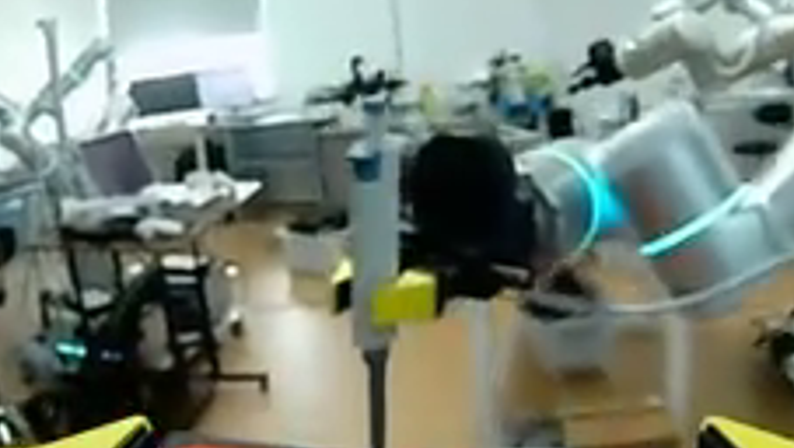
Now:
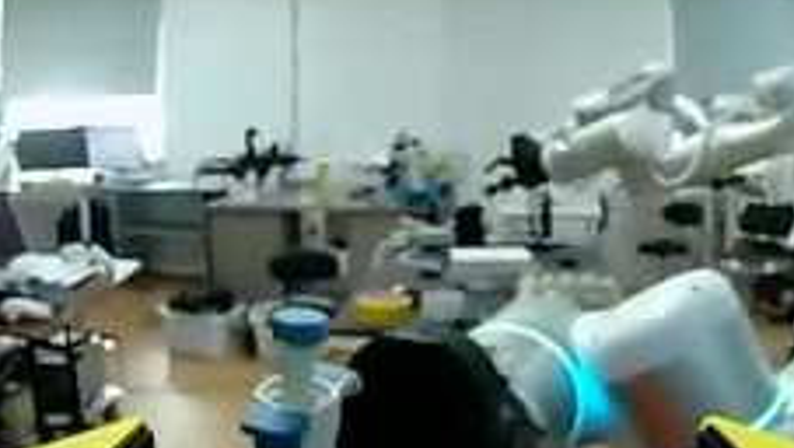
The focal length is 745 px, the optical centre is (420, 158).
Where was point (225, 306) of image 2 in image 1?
[341, 224]
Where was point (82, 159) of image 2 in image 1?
[194, 101]
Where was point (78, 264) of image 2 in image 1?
[203, 188]
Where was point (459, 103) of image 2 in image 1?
[556, 18]
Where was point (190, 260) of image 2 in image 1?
[305, 187]
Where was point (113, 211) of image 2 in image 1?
[228, 147]
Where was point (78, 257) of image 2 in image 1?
[202, 183]
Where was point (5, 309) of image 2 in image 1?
[140, 229]
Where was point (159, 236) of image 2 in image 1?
[273, 167]
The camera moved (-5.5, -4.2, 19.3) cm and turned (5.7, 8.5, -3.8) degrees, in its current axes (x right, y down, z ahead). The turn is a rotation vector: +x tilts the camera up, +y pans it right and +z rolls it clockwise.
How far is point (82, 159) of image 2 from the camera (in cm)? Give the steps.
In image 1: (194, 101)
Lens distortion: too large to triangulate
Depth ≈ 521.7 cm
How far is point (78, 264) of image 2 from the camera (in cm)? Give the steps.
In image 1: (203, 188)
Lens distortion: too large to triangulate
Depth ≈ 201.6 cm
